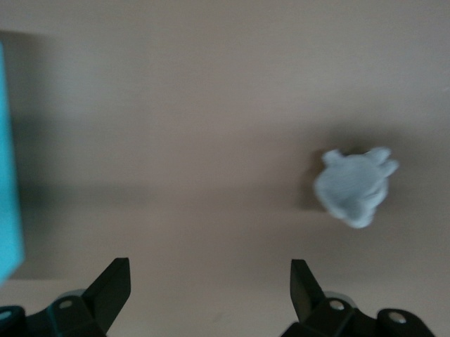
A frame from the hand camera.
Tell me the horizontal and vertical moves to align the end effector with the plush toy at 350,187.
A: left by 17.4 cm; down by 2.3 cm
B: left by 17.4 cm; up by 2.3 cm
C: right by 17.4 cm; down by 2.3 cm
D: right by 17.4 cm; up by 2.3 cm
D: right by 17.4 cm; up by 2.3 cm
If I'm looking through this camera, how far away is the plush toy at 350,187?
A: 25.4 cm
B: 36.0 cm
B: 36.0 cm
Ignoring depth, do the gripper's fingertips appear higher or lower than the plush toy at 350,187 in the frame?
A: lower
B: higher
A: lower
